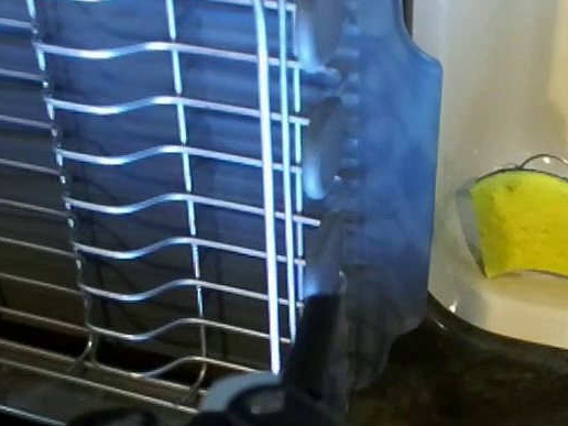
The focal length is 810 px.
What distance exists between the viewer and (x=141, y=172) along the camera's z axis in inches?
20.13

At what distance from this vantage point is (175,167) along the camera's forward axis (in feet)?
1.643

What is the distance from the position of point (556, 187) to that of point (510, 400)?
5.87 inches

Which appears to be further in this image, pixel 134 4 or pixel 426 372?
pixel 426 372

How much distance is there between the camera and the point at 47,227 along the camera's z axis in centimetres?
56.5

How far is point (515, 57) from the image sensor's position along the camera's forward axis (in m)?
0.606

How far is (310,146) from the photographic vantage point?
35.1 cm

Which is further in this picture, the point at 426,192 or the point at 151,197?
the point at 151,197

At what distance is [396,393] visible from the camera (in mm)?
569

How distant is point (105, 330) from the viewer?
1.910 feet

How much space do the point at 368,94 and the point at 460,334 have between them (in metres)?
0.187

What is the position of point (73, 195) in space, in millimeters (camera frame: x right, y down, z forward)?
(-132, -11, 542)

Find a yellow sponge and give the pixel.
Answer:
(567, 224)

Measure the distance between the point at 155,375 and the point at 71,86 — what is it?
7.95 inches

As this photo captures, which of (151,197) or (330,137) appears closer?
(330,137)

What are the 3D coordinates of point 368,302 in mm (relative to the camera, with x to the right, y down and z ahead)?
(53, 56, 503)

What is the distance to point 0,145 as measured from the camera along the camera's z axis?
549 millimetres

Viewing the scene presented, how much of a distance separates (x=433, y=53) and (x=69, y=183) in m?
0.242
